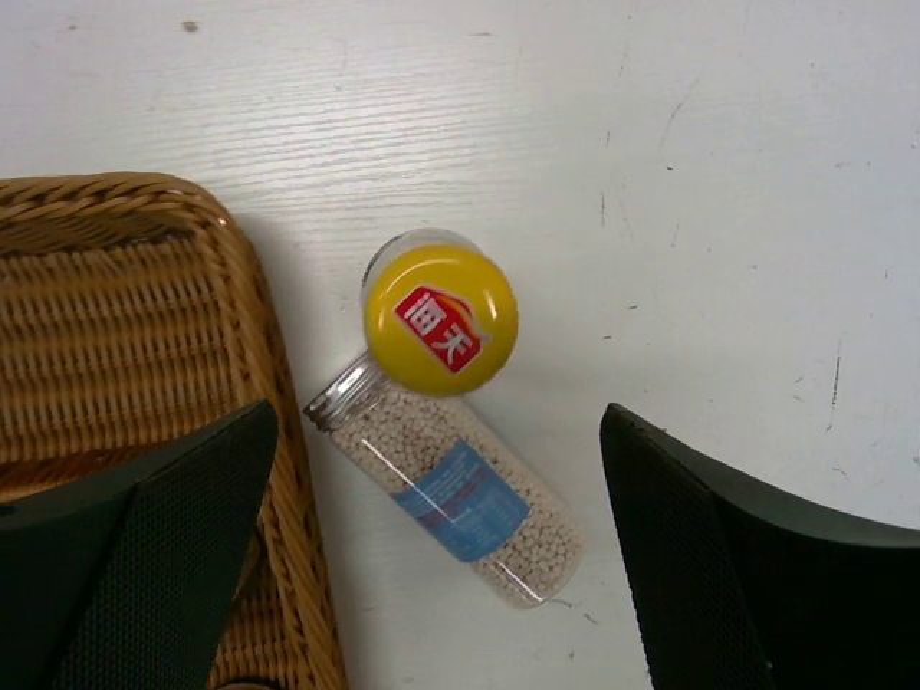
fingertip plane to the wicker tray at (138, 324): 11 centimetres
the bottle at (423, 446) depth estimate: 27 centimetres
